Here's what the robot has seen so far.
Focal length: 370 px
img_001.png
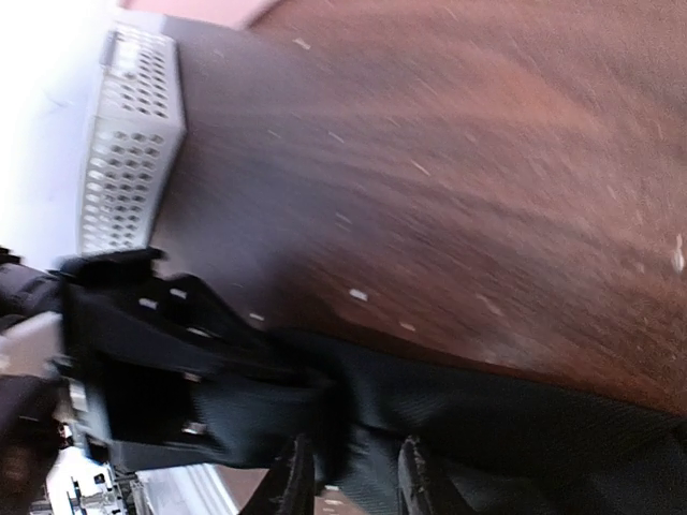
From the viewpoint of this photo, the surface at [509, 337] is 3 inches away.
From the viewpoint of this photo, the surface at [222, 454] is 5 inches away.
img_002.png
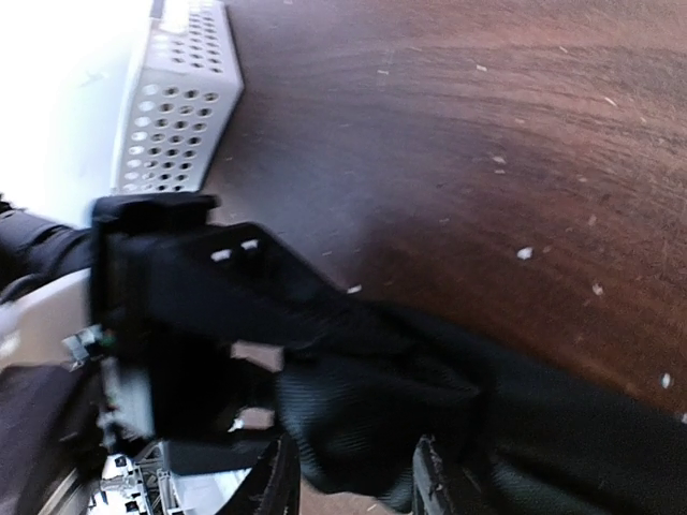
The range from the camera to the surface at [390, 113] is 5 inches.
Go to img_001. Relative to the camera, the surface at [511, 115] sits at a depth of 3 inches.
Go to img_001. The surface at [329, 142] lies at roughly 5 inches from the camera.
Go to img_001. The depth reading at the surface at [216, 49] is 9 inches.
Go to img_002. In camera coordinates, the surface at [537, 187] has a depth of 3 inches.
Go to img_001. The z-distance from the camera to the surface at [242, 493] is 8 inches.
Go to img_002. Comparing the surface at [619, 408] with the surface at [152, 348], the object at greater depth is the surface at [152, 348].
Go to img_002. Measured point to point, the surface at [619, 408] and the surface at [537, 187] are 2 inches apart.
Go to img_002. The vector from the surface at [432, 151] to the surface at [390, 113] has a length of 1 inch.
